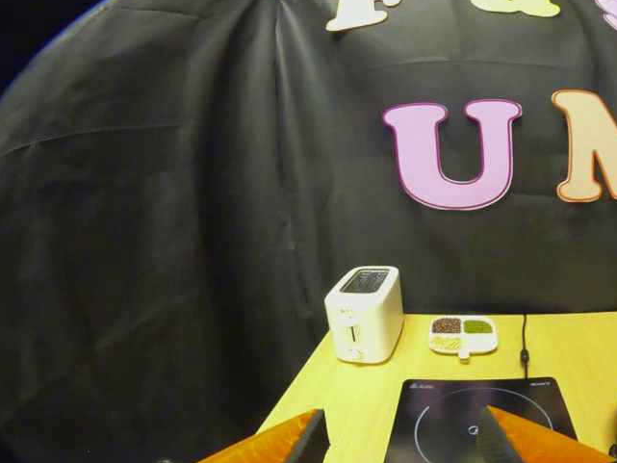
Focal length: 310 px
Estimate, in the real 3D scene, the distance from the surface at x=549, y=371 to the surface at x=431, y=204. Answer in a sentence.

The Euclidean distance from the surface at x=549, y=371 to the surface at x=431, y=204 measures 47.9 centimeters.

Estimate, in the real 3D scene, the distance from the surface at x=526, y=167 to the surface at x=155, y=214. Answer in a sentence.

The Euclidean distance from the surface at x=526, y=167 to the surface at x=155, y=214 measures 74.6 centimeters.

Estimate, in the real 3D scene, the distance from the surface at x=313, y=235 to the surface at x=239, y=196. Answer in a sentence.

The Euclidean distance from the surface at x=313, y=235 to the surface at x=239, y=196 measures 22.1 centimeters.

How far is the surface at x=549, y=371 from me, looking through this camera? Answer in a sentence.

The distance from the camera to the surface at x=549, y=371 comes out to 37.9 centimeters.

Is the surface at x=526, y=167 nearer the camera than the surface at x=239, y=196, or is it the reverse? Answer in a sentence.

Between the surface at x=526, y=167 and the surface at x=239, y=196, the one closer to the camera is the surface at x=526, y=167.

